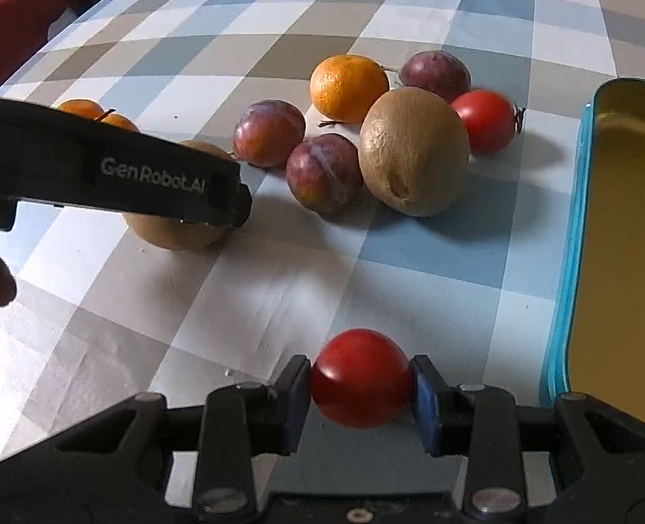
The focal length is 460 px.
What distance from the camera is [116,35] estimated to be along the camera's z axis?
0.422 meters

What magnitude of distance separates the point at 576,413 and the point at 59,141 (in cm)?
12.0

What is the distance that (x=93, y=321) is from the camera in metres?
0.211

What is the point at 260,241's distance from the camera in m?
0.222

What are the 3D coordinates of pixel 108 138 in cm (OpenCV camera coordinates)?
(-4.9, -2.8, 9.6)

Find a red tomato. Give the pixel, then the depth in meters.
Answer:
(360, 376), 0.121 meters

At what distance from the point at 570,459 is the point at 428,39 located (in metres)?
0.316

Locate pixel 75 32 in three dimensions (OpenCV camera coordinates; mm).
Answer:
(-312, -278, 467)

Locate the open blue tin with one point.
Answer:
[570,243]

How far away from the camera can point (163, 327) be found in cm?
20.2

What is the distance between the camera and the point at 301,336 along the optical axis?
0.622 ft

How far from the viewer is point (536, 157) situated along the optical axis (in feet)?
0.741

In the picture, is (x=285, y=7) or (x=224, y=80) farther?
(x=285, y=7)

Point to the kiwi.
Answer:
(174, 234)

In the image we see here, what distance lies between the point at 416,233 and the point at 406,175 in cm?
3.5

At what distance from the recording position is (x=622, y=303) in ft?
0.555

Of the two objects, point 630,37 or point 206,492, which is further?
point 630,37

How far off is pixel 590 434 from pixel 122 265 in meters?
0.223

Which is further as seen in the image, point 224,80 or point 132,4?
point 132,4

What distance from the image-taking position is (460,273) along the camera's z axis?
0.194 metres
